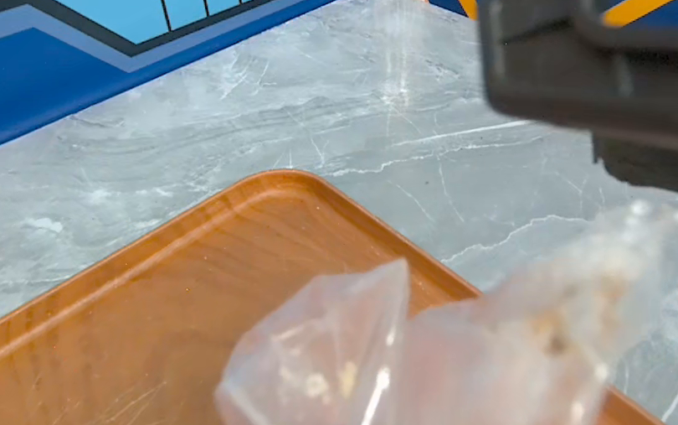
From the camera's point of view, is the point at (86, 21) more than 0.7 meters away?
No

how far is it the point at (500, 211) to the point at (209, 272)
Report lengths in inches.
6.5 inches

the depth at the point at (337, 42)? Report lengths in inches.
19.3 inches

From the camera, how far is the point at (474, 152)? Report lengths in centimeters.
36.6 centimeters

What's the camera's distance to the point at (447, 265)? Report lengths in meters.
0.299 meters

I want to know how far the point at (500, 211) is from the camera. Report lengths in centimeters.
32.4 centimeters

